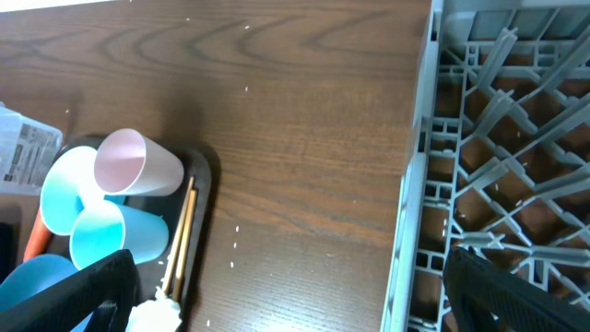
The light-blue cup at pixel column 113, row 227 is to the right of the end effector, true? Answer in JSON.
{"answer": false}
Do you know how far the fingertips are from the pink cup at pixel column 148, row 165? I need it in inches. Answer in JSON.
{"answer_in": 11.2}
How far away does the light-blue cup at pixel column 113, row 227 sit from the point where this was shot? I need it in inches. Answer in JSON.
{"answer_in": 13.9}
